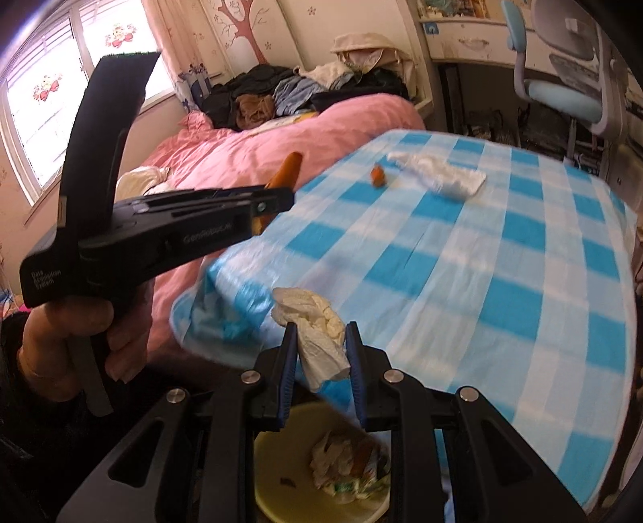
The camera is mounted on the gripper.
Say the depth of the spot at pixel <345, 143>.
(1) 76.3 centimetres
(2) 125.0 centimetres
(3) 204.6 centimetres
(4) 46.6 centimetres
4
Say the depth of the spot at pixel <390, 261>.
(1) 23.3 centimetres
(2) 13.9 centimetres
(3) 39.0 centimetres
1
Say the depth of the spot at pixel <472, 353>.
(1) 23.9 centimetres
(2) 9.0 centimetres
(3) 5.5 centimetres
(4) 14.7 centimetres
4
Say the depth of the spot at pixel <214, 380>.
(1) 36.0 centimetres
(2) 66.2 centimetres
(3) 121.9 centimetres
1
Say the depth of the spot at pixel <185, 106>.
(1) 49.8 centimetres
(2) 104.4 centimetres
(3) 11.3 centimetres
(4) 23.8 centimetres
2
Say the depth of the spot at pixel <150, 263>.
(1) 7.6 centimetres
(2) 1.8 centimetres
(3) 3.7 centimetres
1
